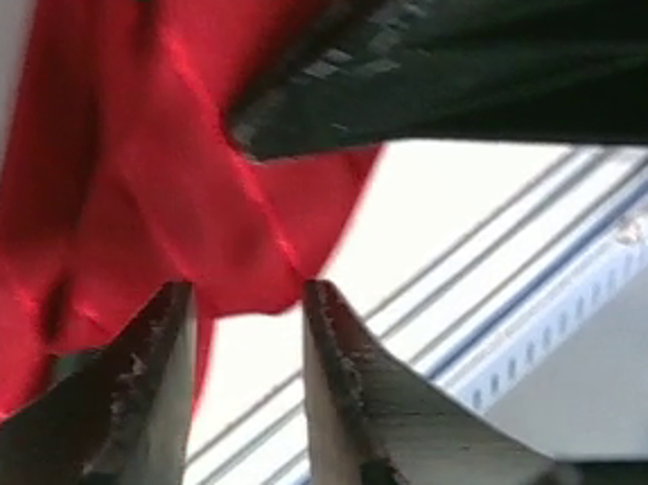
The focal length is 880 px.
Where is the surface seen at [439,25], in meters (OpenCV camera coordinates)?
(0.016, -0.030, 0.124)

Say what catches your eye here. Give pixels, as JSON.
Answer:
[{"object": "red tie", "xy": [145, 93]}]

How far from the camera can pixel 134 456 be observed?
8.3cm

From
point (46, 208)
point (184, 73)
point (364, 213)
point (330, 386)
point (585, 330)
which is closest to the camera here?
point (330, 386)

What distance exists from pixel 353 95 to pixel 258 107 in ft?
0.05

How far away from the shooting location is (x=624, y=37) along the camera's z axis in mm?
125

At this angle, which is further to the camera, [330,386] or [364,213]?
[364,213]

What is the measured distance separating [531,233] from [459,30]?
0.741 ft

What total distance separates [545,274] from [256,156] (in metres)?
0.25

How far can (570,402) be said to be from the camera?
0.50 metres

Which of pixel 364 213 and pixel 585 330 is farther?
pixel 585 330

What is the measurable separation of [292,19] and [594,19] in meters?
0.04

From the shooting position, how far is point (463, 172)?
28.3cm

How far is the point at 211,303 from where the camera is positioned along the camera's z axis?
16.8 centimetres

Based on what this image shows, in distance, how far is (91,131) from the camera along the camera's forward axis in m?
0.16

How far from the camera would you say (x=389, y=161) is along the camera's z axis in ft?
0.82

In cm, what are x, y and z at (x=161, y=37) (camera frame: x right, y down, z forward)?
(-2.5, -3.1, 13.1)

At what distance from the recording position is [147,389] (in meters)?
0.10
